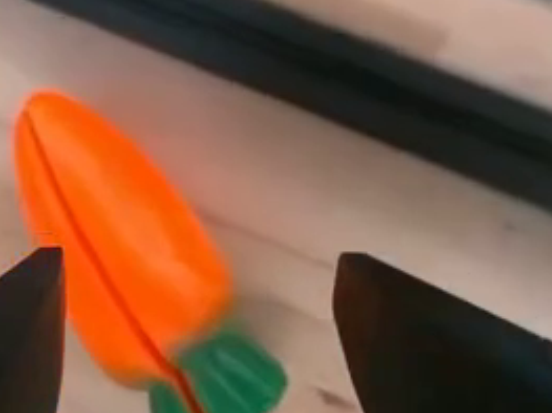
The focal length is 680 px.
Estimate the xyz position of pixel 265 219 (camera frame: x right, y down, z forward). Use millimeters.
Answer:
(-3, 3, 179)

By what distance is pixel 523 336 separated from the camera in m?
0.085

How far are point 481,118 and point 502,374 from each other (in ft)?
0.304

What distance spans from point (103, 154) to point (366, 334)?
7.8 cm

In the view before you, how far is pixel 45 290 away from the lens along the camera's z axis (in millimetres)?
85

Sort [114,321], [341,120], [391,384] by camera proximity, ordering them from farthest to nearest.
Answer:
1. [341,120]
2. [114,321]
3. [391,384]

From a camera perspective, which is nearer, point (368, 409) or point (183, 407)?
point (368, 409)

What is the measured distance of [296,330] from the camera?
0.597 feet

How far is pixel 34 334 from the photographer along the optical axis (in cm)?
7.7

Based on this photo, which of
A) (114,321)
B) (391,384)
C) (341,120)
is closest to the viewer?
(391,384)

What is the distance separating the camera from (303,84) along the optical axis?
164mm

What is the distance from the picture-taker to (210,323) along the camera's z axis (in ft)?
0.510

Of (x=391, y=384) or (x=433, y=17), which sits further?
(x=433, y=17)

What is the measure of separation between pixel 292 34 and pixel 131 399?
10.7 cm

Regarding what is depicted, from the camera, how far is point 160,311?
5.90 inches

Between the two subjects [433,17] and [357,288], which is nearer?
[357,288]

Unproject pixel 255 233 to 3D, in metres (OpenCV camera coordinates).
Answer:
(-0.006, 0.007, 0.180)

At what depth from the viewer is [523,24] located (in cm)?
16.5

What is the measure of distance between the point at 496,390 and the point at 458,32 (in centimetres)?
10.6

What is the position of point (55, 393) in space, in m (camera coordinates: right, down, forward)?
(-0.030, 0.026, 0.092)

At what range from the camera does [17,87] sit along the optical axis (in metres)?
0.178

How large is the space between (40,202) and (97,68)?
0.044 m

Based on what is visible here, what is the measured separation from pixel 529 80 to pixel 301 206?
5.8 centimetres
